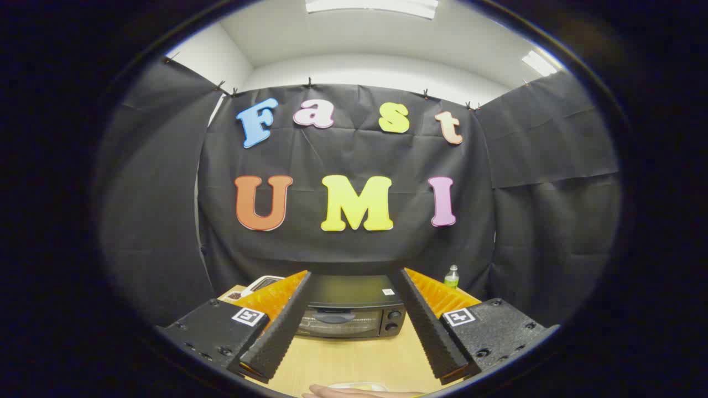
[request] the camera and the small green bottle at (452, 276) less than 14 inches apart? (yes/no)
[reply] No.
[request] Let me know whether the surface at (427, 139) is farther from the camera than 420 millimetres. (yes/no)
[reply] Yes.
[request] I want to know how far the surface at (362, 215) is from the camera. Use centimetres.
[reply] About 90.2 centimetres.
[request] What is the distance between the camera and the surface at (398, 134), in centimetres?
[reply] About 99.5 centimetres.
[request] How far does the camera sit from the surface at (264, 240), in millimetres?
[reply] About 805 millimetres.
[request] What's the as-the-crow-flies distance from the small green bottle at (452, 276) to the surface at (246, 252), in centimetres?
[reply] About 96.6 centimetres.
